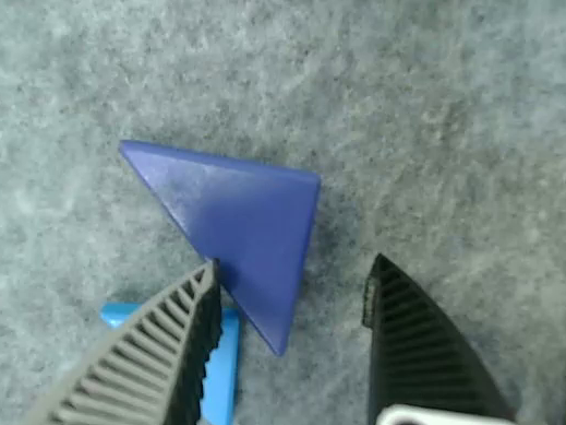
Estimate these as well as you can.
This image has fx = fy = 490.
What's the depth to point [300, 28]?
About 108 mm from the camera.
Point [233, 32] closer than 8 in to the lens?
yes
